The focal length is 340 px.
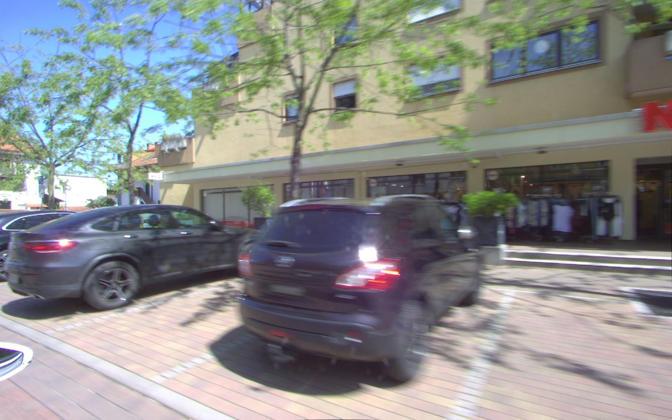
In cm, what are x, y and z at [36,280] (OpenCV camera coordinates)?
(-415, 86, 476)

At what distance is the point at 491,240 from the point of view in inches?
328

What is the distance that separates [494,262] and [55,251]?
8461 millimetres

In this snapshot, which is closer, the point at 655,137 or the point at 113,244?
the point at 113,244

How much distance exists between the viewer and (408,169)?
1291 centimetres

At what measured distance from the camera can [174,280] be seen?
7.50 m

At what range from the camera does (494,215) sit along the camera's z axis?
827 centimetres

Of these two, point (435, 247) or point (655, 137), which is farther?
point (655, 137)

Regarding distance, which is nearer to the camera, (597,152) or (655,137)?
(655,137)

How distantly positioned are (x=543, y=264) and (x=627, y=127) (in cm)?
367

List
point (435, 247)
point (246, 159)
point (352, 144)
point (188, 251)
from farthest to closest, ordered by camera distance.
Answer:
point (246, 159), point (352, 144), point (188, 251), point (435, 247)

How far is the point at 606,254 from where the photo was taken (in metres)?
7.90

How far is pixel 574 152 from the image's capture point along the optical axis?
1020 centimetres

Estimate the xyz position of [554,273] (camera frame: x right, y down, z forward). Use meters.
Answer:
(4.63, 1.17, 7.30)

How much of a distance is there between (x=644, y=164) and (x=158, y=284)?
1377 centimetres

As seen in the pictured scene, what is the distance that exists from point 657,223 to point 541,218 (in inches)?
223

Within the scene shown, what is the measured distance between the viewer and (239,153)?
18029 millimetres

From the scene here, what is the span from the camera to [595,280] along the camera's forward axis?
21.4 ft

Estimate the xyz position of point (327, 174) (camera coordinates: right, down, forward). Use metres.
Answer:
(-0.38, -1.73, 14.92)

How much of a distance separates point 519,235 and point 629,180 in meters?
3.11

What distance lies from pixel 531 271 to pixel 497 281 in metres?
1.26

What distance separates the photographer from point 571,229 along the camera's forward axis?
966cm

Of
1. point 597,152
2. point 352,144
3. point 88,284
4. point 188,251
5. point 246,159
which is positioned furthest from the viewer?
point 246,159
